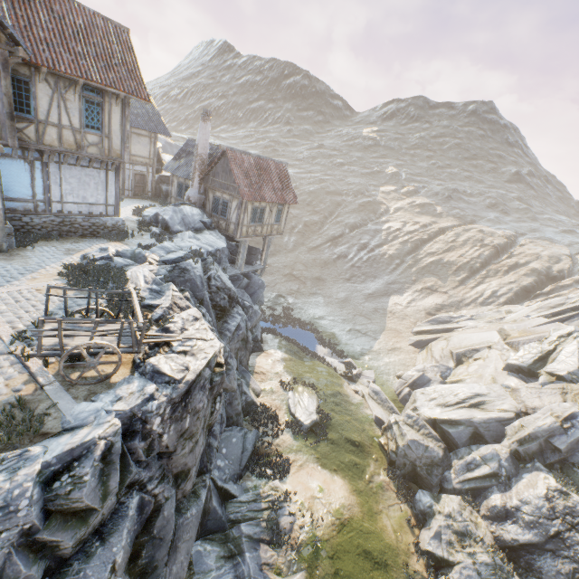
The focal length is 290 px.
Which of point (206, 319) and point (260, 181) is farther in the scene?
point (260, 181)

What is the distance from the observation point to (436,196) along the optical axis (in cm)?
6284

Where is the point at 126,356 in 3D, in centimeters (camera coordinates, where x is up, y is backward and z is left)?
(-184, -791, 446)

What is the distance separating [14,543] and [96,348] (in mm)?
3433

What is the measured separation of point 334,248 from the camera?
46375mm

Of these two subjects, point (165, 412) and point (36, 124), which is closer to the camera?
point (165, 412)

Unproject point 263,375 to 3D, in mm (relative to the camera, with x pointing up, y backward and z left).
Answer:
(-6029, -20203, 1799)

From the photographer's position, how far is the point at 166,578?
26.1ft

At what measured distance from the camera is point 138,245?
15.3m

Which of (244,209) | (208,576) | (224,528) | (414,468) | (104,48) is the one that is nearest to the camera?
(208,576)

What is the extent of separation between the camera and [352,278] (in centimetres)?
4178

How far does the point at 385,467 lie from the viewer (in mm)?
16828

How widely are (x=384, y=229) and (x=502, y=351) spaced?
3164cm

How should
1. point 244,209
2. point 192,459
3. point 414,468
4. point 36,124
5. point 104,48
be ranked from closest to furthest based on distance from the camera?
1. point 192,459
2. point 36,124
3. point 104,48
4. point 414,468
5. point 244,209

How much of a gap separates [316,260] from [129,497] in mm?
40092

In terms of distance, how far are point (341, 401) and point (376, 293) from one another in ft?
69.4

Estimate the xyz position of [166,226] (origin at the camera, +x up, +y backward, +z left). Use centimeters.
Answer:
(404, -1859, 793)

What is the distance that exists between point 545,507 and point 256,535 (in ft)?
40.8

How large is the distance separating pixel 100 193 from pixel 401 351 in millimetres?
28237

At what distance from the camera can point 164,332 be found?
857 cm

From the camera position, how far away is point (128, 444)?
619 centimetres

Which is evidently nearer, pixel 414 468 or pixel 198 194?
pixel 414 468

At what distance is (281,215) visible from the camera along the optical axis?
84.1ft
